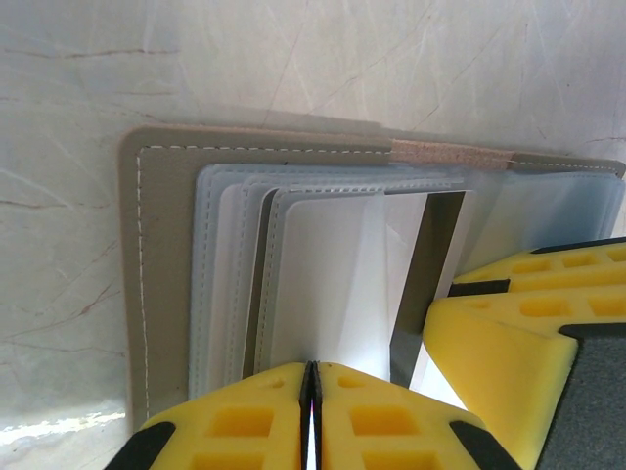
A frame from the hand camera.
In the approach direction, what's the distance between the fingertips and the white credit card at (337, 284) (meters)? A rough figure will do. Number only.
0.01
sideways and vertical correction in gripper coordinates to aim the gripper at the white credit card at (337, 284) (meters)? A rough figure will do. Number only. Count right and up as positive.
0.01, 0.02
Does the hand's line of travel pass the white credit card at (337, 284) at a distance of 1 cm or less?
no
